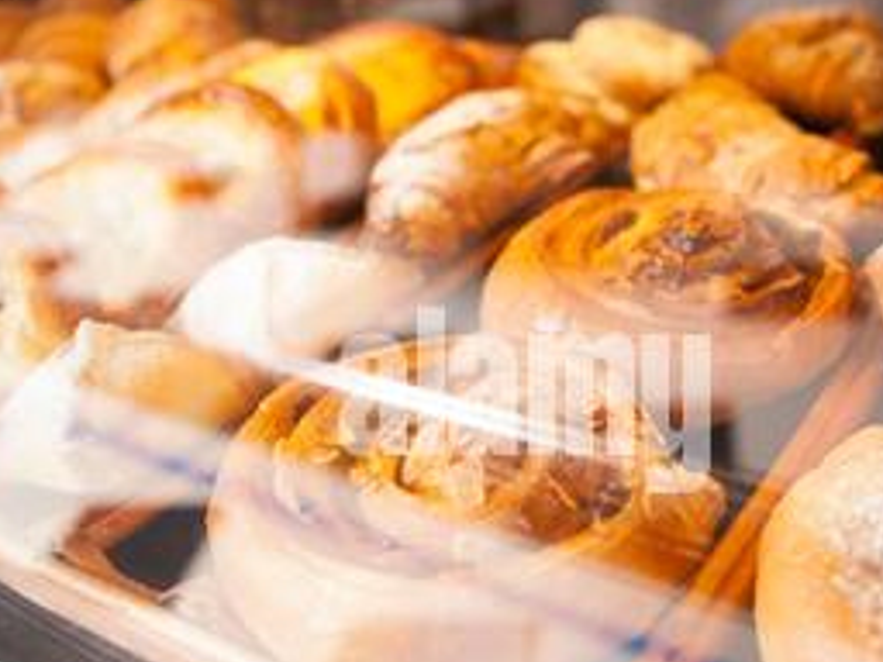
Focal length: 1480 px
Input: So how far is the glazed pastry seen at 450,522 from the point at 125,401? Tell me briefly.
Output: About 10.7 cm apart.
Input: Estimate the distance from the camera to the point at 736,636. Answer in a sentence.
Output: That's 31.3 cm.
Input: How far does the point at 619,498 sit from the point at 488,432? Tell me briefly.
Output: Estimated: 3.3 cm.
Input: At what distance from the camera does the point at 125,401 appear? Answer in a sentence.
Output: Its depth is about 37.4 cm.
Input: What's the z-distance of the glazed pastry seen at 450,522 from the camera? Tell me briefly.
Output: About 31.5 cm.
Input: Are the camera and the point at 488,432 less than 20 cm apart? Yes or no?
Output: No
